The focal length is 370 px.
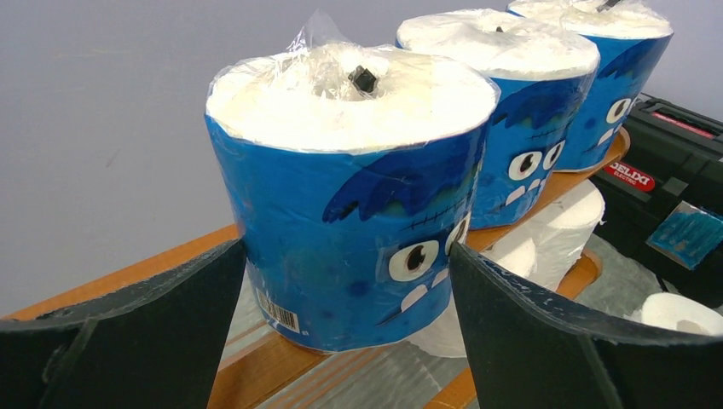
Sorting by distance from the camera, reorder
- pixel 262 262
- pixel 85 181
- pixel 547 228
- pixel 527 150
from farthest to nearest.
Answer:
pixel 85 181 > pixel 547 228 > pixel 527 150 > pixel 262 262

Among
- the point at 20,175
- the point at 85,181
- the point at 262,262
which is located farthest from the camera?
the point at 85,181

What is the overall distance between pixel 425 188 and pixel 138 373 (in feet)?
0.287

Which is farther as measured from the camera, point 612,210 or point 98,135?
point 612,210

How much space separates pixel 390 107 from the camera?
0.117 meters

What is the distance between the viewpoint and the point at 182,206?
1.570 feet

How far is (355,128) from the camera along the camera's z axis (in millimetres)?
107

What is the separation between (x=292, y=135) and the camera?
0.103 metres

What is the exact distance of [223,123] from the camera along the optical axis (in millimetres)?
109

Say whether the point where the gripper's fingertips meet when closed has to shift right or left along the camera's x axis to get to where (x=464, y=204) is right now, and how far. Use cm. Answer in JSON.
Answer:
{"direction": "right", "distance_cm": 4.5}

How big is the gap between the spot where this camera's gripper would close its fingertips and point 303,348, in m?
0.053

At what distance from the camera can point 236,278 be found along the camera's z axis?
0.463ft

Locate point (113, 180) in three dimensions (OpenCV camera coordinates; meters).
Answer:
(-0.281, -0.030, 0.415)

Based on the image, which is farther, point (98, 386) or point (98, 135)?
point (98, 135)

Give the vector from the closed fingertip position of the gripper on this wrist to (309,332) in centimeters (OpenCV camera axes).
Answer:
(-1.5, 3.4, 0.1)

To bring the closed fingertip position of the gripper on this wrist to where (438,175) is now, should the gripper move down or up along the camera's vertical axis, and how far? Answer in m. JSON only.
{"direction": "up", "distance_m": 0.027}

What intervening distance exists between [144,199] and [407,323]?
1.345 ft

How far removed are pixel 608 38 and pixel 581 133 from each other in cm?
6.5

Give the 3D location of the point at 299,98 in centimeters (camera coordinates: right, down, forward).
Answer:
(-2.0, -3.6, 12.1)

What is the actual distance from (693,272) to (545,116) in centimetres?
56.4

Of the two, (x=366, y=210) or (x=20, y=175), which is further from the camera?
(x=20, y=175)

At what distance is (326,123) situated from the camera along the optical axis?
0.355ft

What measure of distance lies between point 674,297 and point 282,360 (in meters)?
0.487

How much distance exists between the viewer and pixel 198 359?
0.108 meters

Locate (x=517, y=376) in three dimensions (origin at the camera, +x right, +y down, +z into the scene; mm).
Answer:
(37, 40, 85)

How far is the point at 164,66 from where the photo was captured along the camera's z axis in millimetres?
376

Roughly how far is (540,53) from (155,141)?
0.398m
